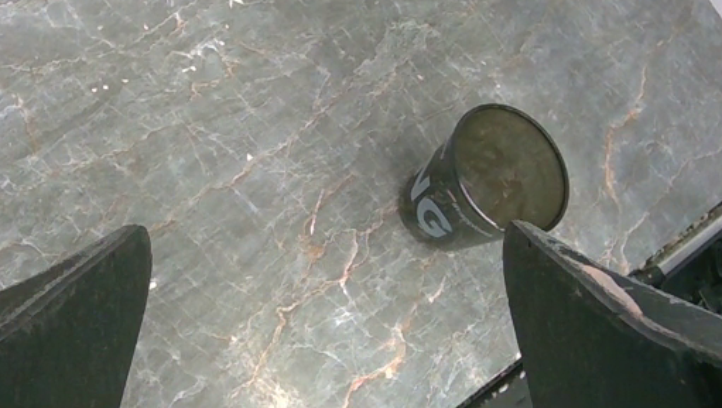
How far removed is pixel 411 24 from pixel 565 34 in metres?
0.180

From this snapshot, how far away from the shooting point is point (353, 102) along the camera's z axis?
46.5 centimetres

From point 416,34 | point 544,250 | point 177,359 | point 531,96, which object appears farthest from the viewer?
point 531,96

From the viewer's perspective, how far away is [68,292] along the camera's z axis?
101 millimetres

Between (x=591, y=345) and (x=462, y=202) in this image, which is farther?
(x=462, y=202)

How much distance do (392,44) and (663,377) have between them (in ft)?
1.466

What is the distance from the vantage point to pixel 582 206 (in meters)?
0.533

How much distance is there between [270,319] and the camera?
386 mm

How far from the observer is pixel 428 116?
1.615 feet

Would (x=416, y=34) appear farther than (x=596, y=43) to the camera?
No

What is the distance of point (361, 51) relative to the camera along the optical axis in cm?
48.3

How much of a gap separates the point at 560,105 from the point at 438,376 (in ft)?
0.922

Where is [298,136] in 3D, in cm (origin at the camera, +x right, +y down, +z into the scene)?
(-4.5, -4.9, 43.5)

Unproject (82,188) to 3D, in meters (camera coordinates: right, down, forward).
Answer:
(-0.168, -0.009, 0.360)

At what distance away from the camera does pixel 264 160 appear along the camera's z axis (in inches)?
16.43

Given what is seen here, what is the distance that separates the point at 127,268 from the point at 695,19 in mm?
767

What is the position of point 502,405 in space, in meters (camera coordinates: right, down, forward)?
(0.097, 0.139, 0.439)

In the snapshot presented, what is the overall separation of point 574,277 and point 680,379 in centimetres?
3.3

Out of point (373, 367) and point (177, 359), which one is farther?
point (373, 367)

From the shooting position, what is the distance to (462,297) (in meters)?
0.452

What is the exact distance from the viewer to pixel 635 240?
54.9 cm

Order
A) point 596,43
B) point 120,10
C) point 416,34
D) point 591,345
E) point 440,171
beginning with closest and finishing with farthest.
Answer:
point 591,345
point 440,171
point 120,10
point 416,34
point 596,43

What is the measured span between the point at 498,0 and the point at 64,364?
55.3 cm
